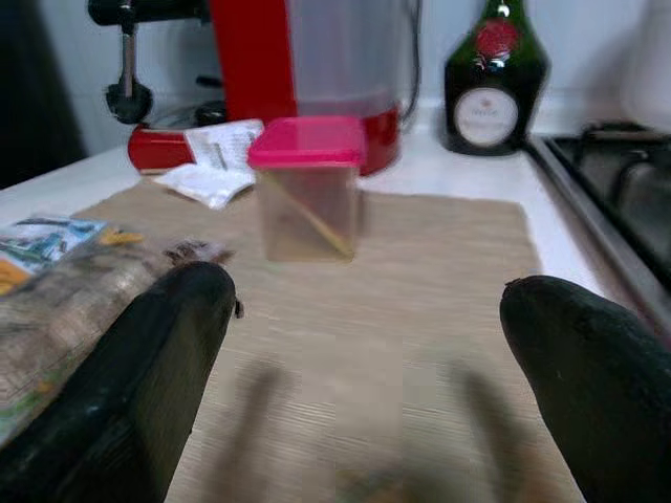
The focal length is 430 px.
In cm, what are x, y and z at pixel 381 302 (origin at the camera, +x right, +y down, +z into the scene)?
(2.2, 2.7, 20.9)

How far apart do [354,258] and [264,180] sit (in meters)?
0.068

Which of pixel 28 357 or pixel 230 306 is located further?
pixel 28 357

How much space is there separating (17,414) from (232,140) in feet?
0.896

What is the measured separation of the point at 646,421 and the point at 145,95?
482 millimetres

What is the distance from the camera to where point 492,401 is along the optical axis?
0.150 metres

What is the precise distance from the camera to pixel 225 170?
14.82 inches

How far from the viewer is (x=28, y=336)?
0.147m

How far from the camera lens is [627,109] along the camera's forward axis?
0.335 m

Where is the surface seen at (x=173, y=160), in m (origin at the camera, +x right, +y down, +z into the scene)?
(-0.151, -0.079, 0.394)

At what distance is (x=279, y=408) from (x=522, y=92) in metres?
0.372

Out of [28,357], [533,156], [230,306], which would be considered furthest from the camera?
[533,156]

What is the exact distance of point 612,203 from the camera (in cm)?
26.6

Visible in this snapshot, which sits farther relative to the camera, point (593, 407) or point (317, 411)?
point (317, 411)

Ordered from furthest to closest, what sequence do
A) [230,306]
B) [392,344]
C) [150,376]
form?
[392,344]
[230,306]
[150,376]

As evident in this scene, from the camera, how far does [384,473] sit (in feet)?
0.423

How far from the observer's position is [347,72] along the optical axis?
34.9 centimetres

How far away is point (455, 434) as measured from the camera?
140 mm

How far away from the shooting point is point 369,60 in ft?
1.181

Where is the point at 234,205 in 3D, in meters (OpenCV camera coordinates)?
(-0.079, -0.031, 0.332)

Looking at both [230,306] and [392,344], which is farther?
[392,344]

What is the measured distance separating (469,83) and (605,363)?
0.389 m

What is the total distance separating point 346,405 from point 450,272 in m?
0.105
